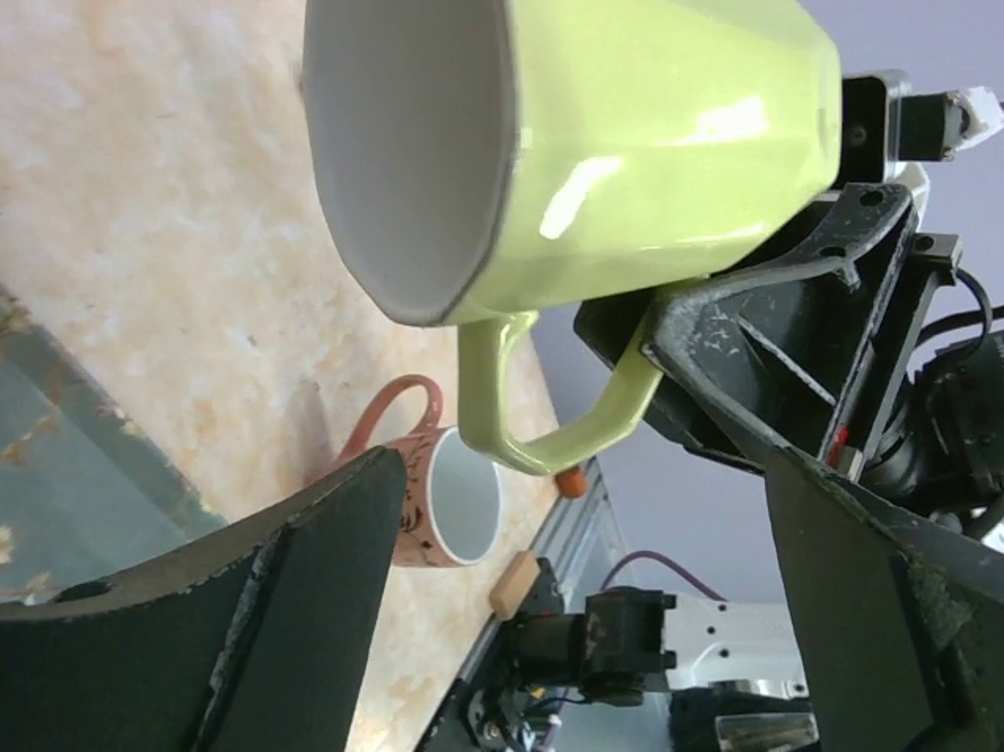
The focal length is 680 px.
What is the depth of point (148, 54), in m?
0.36
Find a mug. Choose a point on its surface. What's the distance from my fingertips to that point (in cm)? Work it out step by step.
Where the fingertips would meet: at (582, 463), depth ≈ 14.9 cm
Mug: at (573, 145), depth ≈ 10.5 cm
Ahead = object depth − fingertip depth = 10.5 − 14.9 = -4.4 cm
Right of the fingertips ≈ -0.1 cm
Down from the fingertips ≈ -5.5 cm
Total distance = √(ahead² + right² + down²) = √((-4.4)² + (-0.1)² + (-5.5)²) = 7.0 cm
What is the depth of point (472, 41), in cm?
10.3
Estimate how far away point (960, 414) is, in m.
0.26
